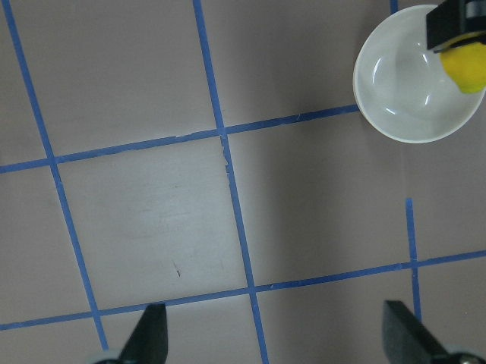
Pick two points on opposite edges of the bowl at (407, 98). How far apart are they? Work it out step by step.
True size ≈ 14.8 cm
Edges: (379, 25), (443, 137)
Size in the image = sqrt((443 - 379)^2 + (137 - 25)^2) = 129 px
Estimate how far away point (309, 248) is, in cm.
50.9
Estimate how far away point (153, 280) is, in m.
0.518
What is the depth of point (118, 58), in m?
0.452
